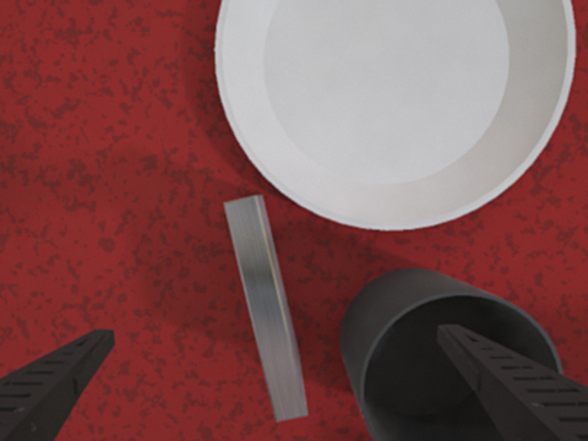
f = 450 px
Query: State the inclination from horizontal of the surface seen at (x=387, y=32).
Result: 0 deg
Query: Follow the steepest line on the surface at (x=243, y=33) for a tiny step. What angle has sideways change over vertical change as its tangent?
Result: 51 deg
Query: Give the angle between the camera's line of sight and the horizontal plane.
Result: 86 deg
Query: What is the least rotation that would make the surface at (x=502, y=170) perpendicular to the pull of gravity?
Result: 41 deg
